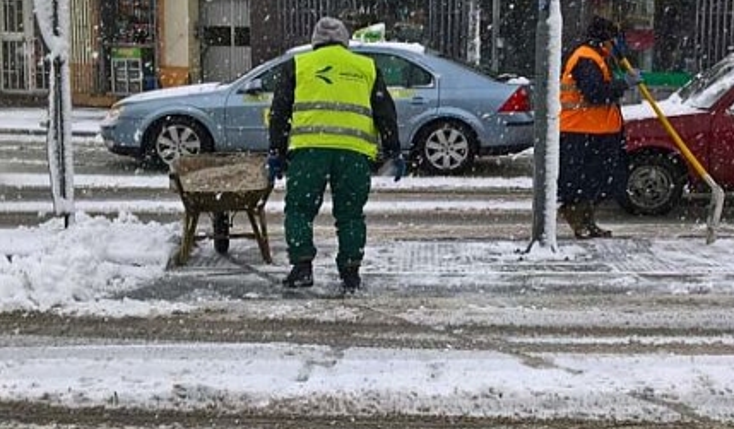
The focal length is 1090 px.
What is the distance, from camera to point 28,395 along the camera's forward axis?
5.41 m

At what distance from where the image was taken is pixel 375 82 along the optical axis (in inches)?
285

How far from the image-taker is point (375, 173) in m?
13.4

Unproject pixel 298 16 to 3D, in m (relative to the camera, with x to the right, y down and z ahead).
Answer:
(-1.45, -4.23, 23.57)

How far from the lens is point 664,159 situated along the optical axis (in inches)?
424

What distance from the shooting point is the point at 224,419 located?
5.00 m

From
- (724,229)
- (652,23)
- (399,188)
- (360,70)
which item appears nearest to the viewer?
(360,70)

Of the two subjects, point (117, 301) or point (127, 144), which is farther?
point (127, 144)

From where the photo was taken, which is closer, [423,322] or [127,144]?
[423,322]

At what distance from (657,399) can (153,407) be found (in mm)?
2383

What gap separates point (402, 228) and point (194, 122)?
453 cm

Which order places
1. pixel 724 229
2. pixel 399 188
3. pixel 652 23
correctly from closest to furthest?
pixel 724 229
pixel 399 188
pixel 652 23

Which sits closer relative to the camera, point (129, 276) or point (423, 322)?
point (423, 322)

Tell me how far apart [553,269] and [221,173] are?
2.56 metres

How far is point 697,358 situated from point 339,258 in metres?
2.58

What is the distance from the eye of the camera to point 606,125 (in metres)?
8.92

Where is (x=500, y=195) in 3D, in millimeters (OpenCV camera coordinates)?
(1536, -217, 12521)

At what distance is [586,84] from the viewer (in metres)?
8.80

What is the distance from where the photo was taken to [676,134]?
10.1m

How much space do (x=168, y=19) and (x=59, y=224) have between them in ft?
54.9

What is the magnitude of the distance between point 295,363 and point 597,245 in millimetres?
3769

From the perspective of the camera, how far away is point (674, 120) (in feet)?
34.9

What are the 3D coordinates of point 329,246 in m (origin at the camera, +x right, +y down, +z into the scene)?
(-0.30, 0.27, 8.97)
